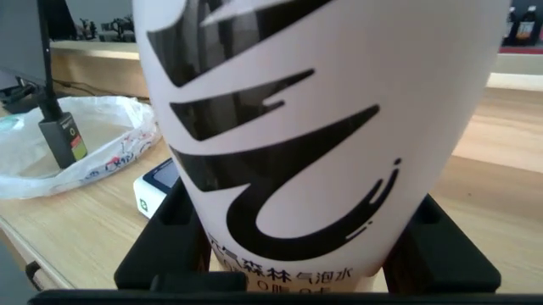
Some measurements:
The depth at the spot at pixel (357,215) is six centimetres.
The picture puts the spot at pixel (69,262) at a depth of thirty-seven centimetres.
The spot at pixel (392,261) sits nine centimetres from the camera.
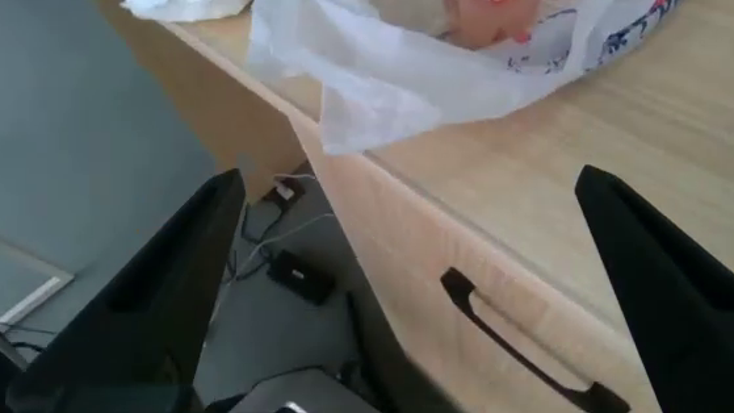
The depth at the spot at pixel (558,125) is twenty-eight centimetres.
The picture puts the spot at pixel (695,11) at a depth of thirty-three centimetres.
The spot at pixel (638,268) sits nine centimetres from the camera.
